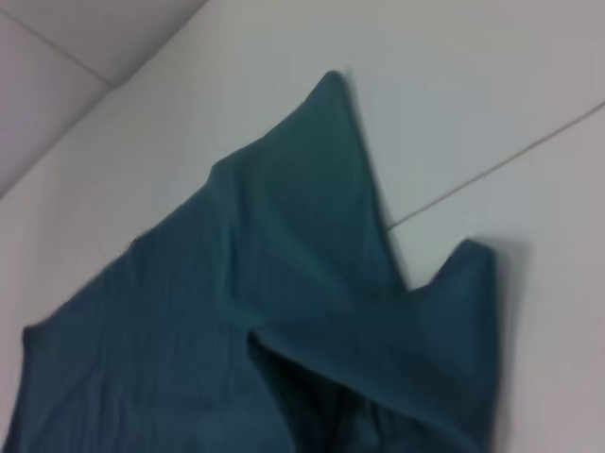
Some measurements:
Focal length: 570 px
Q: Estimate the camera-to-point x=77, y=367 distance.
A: 61.1 cm
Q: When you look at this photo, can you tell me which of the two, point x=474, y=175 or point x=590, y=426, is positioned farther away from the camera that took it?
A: point x=474, y=175
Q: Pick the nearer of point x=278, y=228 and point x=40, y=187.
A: point x=278, y=228
